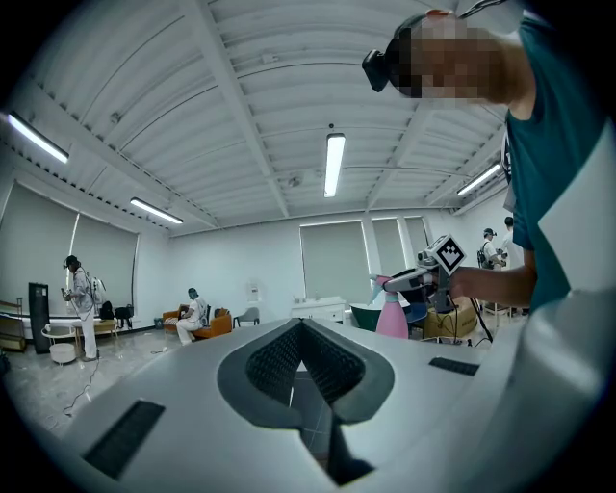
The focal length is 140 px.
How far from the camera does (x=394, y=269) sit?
3360 mm

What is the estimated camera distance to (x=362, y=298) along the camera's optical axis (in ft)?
10.821

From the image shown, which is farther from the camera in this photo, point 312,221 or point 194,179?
point 312,221

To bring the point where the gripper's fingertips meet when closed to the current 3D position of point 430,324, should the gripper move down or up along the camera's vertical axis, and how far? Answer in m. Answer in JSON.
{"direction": "down", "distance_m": 1.282}

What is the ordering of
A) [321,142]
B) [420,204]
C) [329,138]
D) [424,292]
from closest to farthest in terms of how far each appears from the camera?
[424,292] < [329,138] < [321,142] < [420,204]

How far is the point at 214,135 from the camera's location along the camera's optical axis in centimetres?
131.9

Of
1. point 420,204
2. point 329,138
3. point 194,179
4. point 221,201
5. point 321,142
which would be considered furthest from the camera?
point 420,204

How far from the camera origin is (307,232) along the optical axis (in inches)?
144.70

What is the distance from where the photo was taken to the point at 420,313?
2.087m

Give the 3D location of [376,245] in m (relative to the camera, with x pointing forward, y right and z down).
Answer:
(3.489, 1.715, -0.024)

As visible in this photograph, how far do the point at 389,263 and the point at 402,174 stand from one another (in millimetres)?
2104

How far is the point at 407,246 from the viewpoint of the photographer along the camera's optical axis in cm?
338.6

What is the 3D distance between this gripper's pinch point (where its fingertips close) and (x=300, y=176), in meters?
2.051

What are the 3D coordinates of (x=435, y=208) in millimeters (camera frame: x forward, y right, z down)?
(3583, 3899, -1162)

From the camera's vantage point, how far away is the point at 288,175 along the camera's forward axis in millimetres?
2035

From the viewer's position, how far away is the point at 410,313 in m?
2.309

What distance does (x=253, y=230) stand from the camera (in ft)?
12.158

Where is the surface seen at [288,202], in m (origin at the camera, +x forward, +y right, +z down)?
(3.213, -0.477, -0.989)

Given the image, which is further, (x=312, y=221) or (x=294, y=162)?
(x=312, y=221)

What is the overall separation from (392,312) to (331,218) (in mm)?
3558

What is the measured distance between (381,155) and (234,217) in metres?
3.582

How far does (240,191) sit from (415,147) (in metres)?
3.167

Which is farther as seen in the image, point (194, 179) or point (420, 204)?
point (420, 204)

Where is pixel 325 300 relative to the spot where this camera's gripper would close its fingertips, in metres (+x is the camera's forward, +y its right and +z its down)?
(2.894, 0.350, 1.132)

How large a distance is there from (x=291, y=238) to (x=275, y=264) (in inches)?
29.65

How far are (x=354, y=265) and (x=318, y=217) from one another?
5.048ft

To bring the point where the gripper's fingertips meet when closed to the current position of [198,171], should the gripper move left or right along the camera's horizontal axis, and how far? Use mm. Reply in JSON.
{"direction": "left", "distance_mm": 1753}
